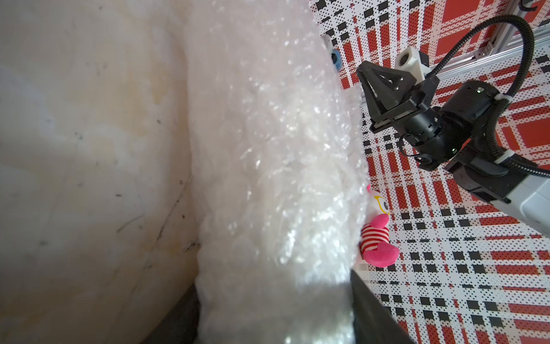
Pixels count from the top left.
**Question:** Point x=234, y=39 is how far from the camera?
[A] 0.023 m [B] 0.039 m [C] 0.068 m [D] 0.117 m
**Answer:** C

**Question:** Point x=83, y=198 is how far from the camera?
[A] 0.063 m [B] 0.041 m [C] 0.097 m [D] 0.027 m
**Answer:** A

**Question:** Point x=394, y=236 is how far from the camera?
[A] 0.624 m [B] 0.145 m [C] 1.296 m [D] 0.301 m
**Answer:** A

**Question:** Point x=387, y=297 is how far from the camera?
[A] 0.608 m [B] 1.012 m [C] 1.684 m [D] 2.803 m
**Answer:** A

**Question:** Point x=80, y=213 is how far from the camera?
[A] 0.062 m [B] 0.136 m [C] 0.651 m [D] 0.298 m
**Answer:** A

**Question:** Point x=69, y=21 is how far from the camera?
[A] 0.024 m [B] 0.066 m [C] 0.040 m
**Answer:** B

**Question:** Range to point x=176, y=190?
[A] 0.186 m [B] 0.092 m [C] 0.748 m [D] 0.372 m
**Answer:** B

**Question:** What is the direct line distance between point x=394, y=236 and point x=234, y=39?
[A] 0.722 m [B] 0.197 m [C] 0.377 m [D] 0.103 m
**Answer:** A

